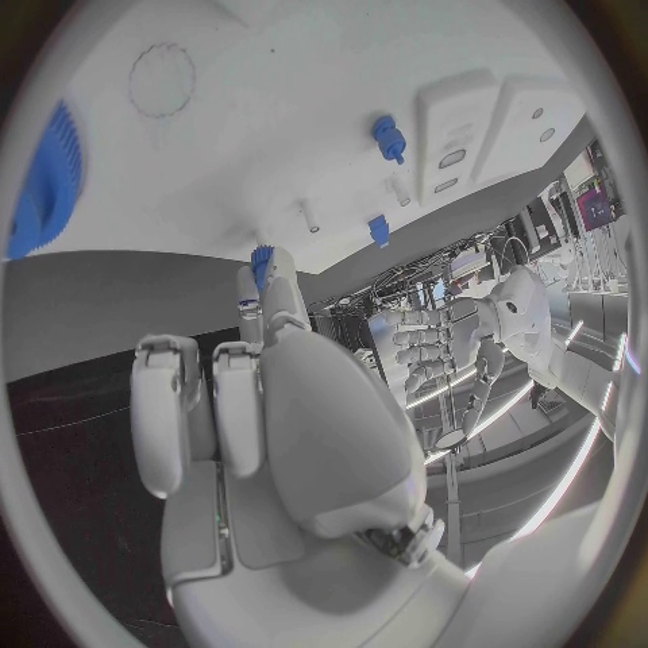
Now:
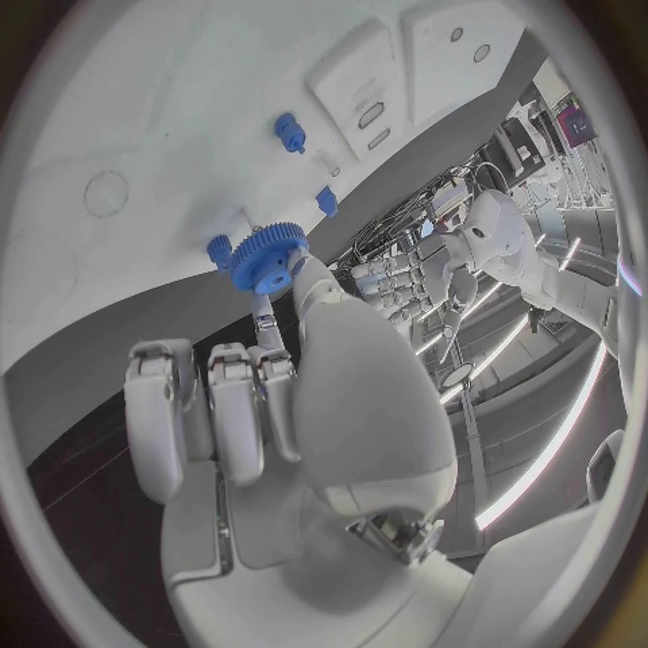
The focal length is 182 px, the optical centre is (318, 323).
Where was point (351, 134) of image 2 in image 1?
[430, 169]
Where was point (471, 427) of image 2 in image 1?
[452, 492]
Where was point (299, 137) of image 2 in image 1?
[399, 145]
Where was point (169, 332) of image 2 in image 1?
[173, 314]
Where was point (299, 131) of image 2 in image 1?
[400, 139]
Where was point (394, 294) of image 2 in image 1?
[421, 350]
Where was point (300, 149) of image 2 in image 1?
[398, 158]
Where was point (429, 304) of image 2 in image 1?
[452, 367]
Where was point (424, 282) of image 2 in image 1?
[451, 344]
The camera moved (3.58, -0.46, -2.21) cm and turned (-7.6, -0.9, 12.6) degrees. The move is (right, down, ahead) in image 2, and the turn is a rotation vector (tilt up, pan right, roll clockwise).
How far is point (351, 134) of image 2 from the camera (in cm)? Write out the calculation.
In image 1: (430, 169)
Lens distortion: too large to triangulate
Depth by eye ~ 10.9 cm
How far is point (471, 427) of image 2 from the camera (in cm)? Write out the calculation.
In image 1: (452, 492)
Lens distortion: too large to triangulate
Depth by eye ~ 189.9 cm
